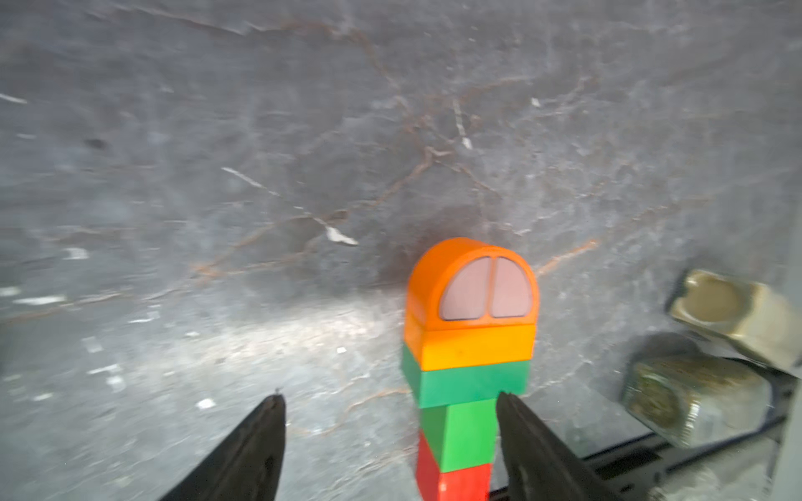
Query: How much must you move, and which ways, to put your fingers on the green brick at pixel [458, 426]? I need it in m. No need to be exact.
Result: right: 0.03 m, down: 0.06 m, forward: 0.03 m
